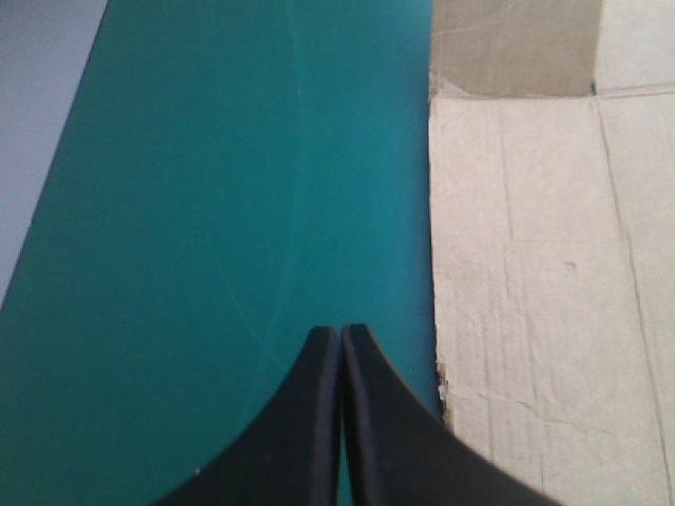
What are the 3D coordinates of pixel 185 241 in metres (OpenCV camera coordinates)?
(-0.092, 0.009, 0.323)

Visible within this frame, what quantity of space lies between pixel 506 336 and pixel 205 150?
21.9 centimetres

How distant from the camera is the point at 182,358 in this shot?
296 millimetres

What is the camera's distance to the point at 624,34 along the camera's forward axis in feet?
1.02

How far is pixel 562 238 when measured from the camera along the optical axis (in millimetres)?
272

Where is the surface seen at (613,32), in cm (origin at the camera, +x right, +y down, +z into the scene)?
(16.6, -11.6, 31.2)

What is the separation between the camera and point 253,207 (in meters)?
0.32

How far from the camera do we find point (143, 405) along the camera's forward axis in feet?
0.95

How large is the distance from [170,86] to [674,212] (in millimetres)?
322

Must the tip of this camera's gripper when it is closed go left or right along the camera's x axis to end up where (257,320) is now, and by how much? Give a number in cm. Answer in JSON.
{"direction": "left", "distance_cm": 4.4}

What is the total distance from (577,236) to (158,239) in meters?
0.24

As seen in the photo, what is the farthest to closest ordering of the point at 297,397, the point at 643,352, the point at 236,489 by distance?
the point at 643,352 > the point at 297,397 > the point at 236,489

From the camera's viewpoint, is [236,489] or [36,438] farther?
[36,438]

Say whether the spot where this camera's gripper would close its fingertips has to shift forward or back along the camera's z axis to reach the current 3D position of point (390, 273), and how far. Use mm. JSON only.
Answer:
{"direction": "forward", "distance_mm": 166}

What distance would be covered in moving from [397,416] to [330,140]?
0.26 m

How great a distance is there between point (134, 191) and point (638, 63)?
0.32 m

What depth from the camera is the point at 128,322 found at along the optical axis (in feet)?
1.02

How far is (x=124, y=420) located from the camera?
11.43 inches

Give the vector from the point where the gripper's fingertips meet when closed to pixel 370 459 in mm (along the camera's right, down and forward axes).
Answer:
(3, -1, -52)

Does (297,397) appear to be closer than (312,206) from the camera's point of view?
Yes

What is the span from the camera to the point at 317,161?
0.32 metres

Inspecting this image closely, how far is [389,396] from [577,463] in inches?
7.74

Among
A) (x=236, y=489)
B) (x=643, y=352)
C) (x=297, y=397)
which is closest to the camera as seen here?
(x=236, y=489)

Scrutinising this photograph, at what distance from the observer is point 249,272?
1.004 ft

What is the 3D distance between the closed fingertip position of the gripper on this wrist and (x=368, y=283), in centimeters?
16.7

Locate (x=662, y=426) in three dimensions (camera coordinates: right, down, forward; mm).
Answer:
(146, 89, 234)
